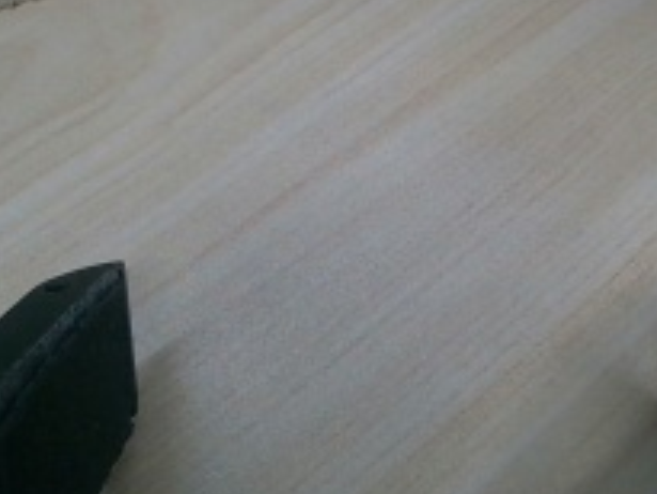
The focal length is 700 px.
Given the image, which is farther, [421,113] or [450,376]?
[421,113]

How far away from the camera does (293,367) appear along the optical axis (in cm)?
10.8

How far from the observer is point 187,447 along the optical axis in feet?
0.335

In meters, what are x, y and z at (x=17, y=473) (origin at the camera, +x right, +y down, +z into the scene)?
(-0.029, 0.021, 0.064)

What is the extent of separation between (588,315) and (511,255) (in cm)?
1.6

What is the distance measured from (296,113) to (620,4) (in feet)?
0.238

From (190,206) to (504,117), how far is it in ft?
0.197

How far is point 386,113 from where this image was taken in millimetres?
131

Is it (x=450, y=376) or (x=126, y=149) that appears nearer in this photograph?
(x=450, y=376)

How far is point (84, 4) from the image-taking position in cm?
14.6

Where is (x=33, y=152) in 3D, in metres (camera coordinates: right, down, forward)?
(-0.054, -0.017, 0.128)

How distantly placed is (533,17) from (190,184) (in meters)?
0.078

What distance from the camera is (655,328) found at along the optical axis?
4.30 inches

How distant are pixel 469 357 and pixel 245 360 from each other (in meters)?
0.035

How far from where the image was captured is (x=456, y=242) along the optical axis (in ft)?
0.386

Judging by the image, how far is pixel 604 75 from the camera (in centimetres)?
13.5

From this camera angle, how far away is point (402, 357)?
0.354ft

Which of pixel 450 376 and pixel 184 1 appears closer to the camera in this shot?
pixel 450 376

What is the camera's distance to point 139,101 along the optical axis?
13.4 centimetres

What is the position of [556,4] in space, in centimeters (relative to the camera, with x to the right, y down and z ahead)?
(4.7, -5.0, 14.4)
